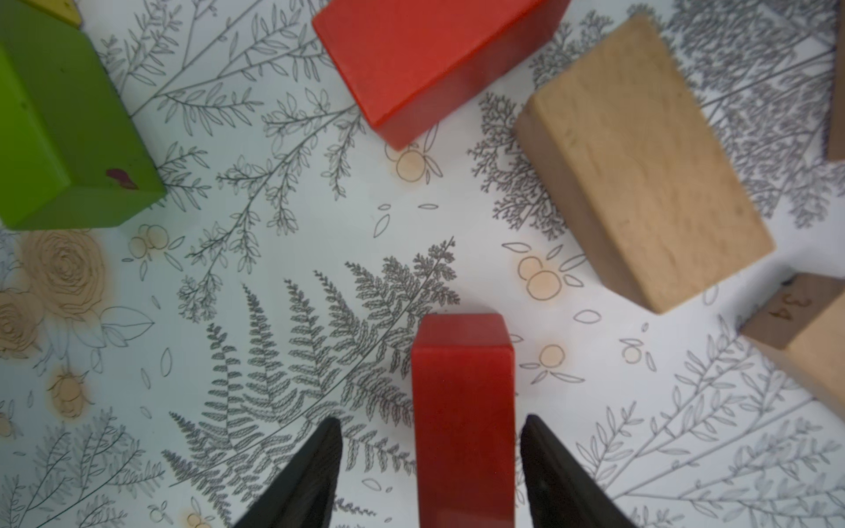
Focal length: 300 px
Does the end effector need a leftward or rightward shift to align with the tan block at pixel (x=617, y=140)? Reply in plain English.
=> My answer: right.
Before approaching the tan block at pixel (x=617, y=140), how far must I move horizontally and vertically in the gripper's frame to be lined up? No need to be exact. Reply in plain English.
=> To line the gripper up with the tan block at pixel (x=617, y=140) in its own frame, it should move 4 cm to the right and 8 cm up.
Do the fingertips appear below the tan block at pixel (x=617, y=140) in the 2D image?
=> Yes.
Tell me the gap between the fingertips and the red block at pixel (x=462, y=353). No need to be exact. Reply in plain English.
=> The gap is 3 cm.
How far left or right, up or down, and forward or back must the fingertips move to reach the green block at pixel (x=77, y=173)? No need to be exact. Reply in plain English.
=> To get to the green block at pixel (x=77, y=173): 10 cm to the left, 7 cm up and 3 cm forward.
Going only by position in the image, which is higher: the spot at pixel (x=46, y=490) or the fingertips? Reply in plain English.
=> In the image, the fingertips appear higher than the spot at pixel (x=46, y=490).
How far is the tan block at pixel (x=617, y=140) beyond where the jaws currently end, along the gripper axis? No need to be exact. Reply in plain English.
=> 1 cm.
